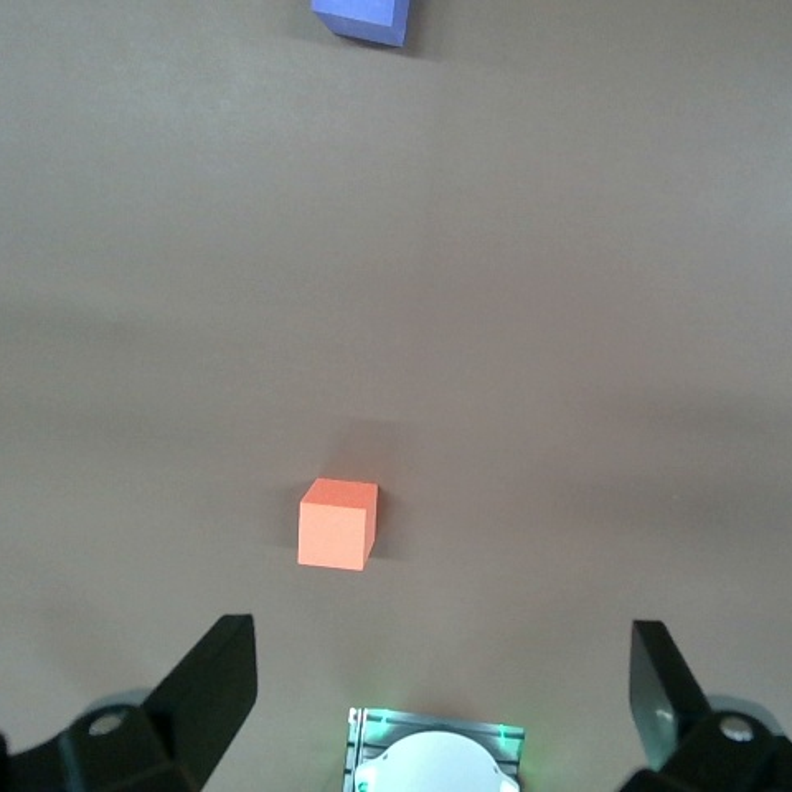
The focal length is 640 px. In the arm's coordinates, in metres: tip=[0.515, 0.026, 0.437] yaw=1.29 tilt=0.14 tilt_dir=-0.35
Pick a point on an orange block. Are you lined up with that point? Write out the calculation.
Orange block: pixel (339, 510)
Going straight down, the gripper lands at: (478, 341)
Gap right in the image: about -0.126 m
Gap up in the image: about -0.143 m
Image right, in the arm's axes = (cos(yaw), sin(yaw)) = (cos(1.29), sin(1.29)) = (0.277, 0.961)
Image up, in the arm's axes = (-sin(yaw), cos(yaw)) = (-0.961, 0.277)
Move = gap right * image right + gap up * image up = -0.126 * (0.277, 0.961) + (-0.143) * (-0.961, 0.277) = (0.103, -0.161) m
Goal = tip + move = (0.515, 0.026) + (0.103, -0.161) = (0.618, -0.135) m
Length of the move = sqrt(0.103^2 + (-0.161)^2) = 0.191 m
Lined up (within 0.02 m)? 0.191 >= 0.02, so no
